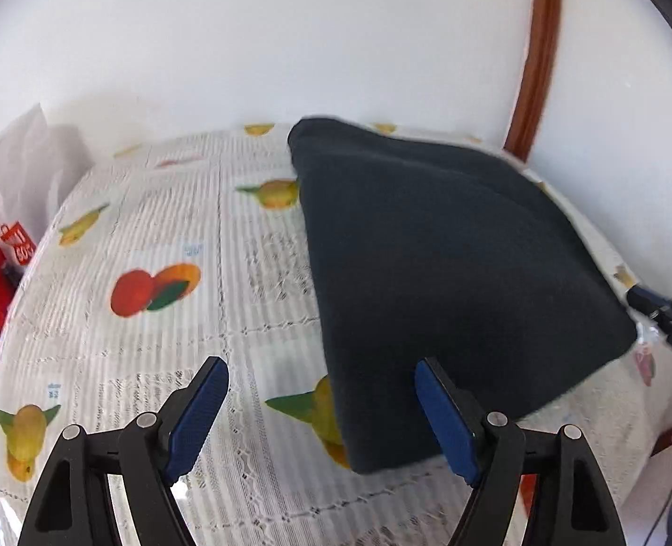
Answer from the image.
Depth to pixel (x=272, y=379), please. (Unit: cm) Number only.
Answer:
16.5
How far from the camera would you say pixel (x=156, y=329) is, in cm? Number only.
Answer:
17.7
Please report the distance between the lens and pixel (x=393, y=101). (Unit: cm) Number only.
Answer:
52.1
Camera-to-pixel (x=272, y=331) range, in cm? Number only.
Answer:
19.0
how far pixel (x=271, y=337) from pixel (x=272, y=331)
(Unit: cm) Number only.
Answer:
0.4
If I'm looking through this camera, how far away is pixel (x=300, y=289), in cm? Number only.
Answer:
21.9
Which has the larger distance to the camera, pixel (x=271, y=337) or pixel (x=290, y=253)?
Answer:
pixel (x=290, y=253)
